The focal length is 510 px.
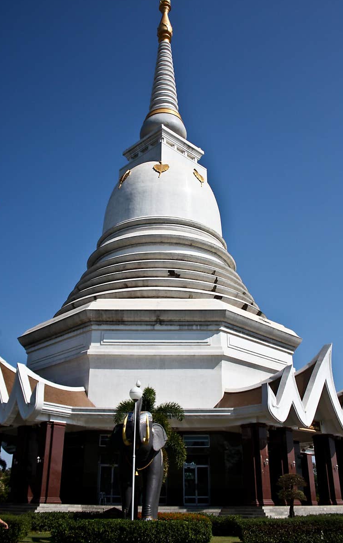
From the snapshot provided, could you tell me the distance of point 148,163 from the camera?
33833mm

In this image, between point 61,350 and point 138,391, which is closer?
point 138,391

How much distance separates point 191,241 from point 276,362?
26.3 feet

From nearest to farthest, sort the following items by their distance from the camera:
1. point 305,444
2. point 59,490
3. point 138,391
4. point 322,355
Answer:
point 138,391, point 59,490, point 322,355, point 305,444

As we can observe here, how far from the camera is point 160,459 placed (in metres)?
14.8

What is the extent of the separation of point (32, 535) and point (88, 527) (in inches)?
175

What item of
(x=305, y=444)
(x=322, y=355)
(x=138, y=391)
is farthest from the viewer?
(x=305, y=444)

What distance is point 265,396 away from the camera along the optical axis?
1904 centimetres

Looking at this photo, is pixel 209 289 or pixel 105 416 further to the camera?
pixel 209 289

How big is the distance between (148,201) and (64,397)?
14266 mm

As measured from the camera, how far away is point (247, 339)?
81.7 feet

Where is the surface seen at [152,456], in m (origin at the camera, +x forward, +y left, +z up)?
(14.41, 0.54, -5.12)

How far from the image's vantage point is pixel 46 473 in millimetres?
19136

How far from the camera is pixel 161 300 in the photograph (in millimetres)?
24561

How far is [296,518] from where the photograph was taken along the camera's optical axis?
14988 millimetres

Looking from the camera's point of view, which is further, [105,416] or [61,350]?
[61,350]

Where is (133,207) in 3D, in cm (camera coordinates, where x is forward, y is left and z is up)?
(3172, 236, 396)

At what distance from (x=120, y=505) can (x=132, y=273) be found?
11.0 m

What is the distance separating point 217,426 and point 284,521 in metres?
6.99

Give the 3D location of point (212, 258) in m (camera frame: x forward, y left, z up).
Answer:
(28.97, -2.32, 0.72)

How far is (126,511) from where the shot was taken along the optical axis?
558 inches

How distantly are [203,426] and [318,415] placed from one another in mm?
6218

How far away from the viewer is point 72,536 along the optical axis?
11.4 m
